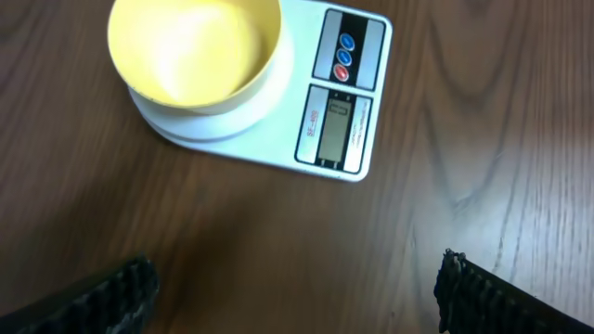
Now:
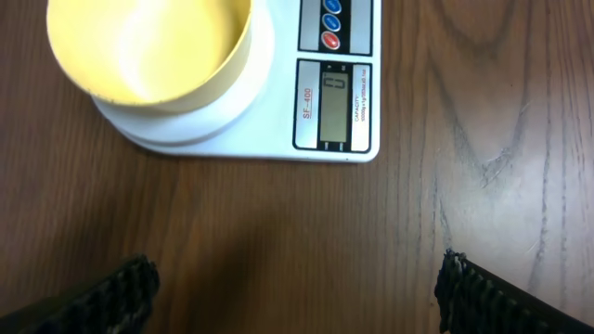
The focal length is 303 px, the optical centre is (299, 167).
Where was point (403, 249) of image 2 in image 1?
[375, 261]
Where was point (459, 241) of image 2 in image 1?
[424, 262]
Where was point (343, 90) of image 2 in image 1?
[345, 117]
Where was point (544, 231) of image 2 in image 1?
[497, 265]
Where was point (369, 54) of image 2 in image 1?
[372, 89]
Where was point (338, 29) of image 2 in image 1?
[349, 63]
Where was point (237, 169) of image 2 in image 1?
[242, 170]
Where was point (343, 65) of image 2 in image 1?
[348, 95]
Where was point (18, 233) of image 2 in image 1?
[41, 195]
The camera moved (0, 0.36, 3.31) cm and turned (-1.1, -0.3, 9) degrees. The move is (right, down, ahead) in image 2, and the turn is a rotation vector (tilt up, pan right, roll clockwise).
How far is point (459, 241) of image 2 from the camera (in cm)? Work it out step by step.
Same point in image 1: (424, 262)
Lens distortion: small
With the camera's turn undone = (424, 262) rotated by (1.1, 0.3, -9) degrees = (438, 235)
Parallax in x = 438 - 459 = -21 px
Pixels from centre = 438 - 299 = 139 px
Depth = (focal length * move right - pixels from centre * move ahead) / parallax = (303 * 0 - 139 * 3.31) / (-21) = (0 - 460.09) / (-21) = -460.09 / (-21) = 21.9 cm
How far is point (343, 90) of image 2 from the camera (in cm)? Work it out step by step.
Same point in image 1: (345, 117)
Lens distortion: small
With the camera's turn undone = (345, 117) rotated by (1.1, 0.3, -9) degrees = (338, 104)
Parallax in y = 104 - 90 = 14 px
Pixels from centre = 104 - 167 = -63 px
Depth = (focal length * move down - pixels from centre * move ahead) / parallax = (303 * 0.36 - (-63) * 3.31) / 14 = (109.08 - (-208.53)) / 14 = 317.61 / 14 = 22.7 cm
